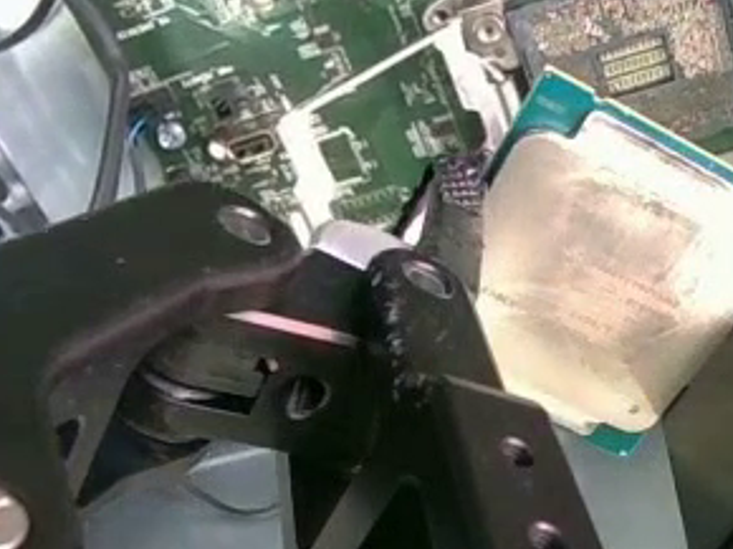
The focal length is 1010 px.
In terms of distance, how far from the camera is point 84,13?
28.5 centimetres

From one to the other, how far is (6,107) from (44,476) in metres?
0.282

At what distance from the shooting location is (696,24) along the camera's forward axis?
264mm

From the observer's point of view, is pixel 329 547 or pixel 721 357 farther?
pixel 721 357

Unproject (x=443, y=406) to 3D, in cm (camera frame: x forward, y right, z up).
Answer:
(8.8, 0.7, -1.2)

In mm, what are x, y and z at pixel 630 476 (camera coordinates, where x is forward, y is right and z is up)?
(273, 74, -57)

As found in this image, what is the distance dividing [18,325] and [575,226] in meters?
0.080

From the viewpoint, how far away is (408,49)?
10.17 inches

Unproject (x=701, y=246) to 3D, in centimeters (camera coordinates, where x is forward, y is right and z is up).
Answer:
(13.6, 4.7, 0.4)

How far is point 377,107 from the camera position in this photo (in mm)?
295

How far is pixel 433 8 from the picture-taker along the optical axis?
10.85 inches

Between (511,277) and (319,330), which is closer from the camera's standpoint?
(319,330)

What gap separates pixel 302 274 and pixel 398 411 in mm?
24

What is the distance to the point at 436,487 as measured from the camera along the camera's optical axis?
0.274 ft

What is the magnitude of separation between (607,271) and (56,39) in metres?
0.224

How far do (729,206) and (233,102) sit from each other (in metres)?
0.192

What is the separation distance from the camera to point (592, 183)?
0.135m

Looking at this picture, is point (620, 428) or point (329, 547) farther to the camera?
point (620, 428)

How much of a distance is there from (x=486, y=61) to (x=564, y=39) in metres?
0.022

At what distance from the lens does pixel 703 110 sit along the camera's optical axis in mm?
275

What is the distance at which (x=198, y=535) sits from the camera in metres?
0.335
